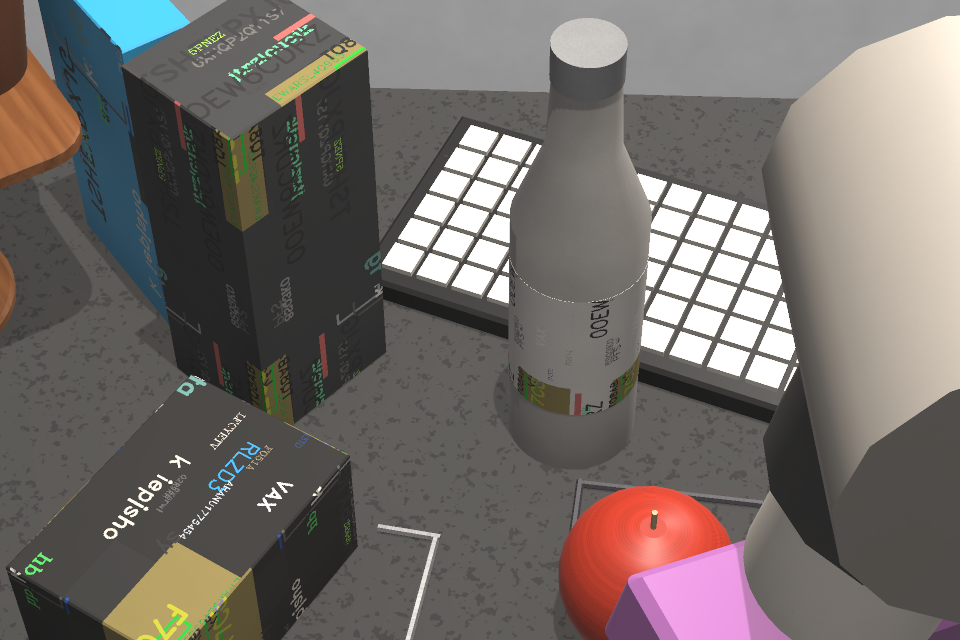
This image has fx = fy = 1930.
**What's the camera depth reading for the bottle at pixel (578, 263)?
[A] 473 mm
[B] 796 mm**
[B]

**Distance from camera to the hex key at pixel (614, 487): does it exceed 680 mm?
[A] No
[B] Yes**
[B]

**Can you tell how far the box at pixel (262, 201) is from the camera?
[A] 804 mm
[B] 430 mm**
[A]

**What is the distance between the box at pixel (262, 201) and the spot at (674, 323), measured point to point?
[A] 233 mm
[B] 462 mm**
[A]

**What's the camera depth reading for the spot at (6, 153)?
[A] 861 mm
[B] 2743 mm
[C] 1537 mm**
[A]

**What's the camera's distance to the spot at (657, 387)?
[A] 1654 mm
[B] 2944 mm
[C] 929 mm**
[C]

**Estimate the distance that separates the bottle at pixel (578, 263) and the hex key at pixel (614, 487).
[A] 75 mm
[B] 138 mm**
[B]

